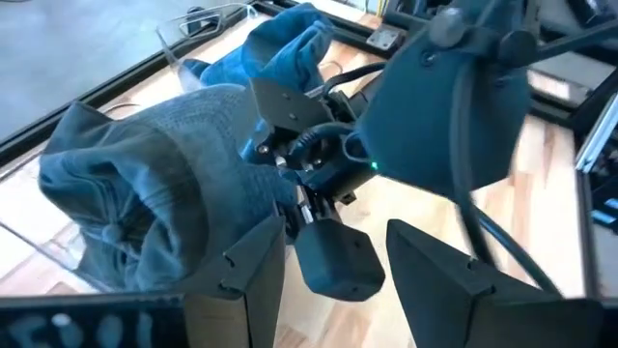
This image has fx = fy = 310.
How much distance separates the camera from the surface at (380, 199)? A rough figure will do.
Approx. 478mm.
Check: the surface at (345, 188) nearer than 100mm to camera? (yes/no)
No.
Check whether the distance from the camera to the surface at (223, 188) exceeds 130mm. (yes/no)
Yes.
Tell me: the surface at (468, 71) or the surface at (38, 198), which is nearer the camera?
The surface at (468, 71).
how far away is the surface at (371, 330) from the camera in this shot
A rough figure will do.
Approx. 354mm.
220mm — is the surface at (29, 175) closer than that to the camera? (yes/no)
No.
